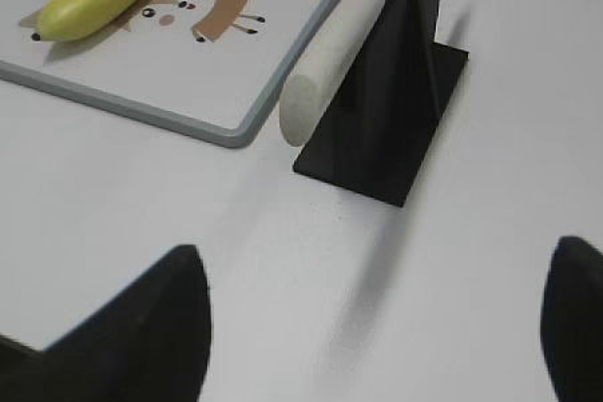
Query: Identify whether the pale knife handle is left or right of the gripper in the image. Use a full sentence.
Result: To line up with the pale knife handle, the gripper must shift left.
Query: Is the gap between the fingertips and the knife stand located at <368, 144> smaller than 20 cm? (yes/no)
Result: No.
Query: Tell me the distance from the viewpoint to the pale knife handle. Use a full sentence.
Result: The range from the camera to the pale knife handle is 27.9 cm.
